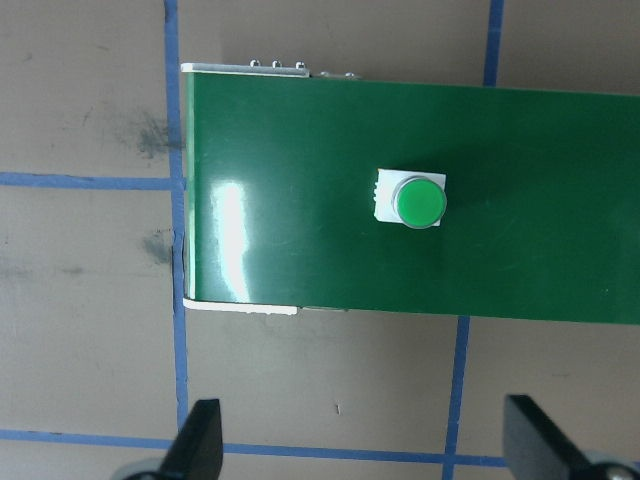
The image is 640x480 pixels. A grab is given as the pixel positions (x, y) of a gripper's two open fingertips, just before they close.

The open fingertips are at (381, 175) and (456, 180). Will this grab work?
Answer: Yes

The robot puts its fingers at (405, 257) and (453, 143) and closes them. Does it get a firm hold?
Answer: Yes

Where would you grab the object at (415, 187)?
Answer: [[372, 195], [460, 200]]

